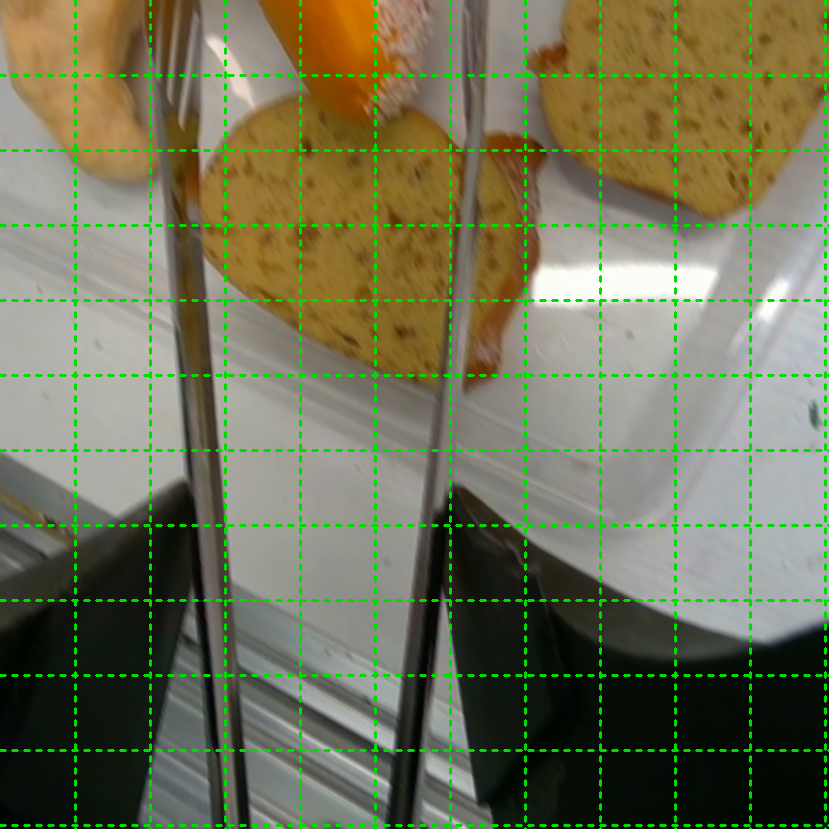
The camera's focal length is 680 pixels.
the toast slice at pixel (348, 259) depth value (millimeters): 226
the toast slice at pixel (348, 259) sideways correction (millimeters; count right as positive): +6
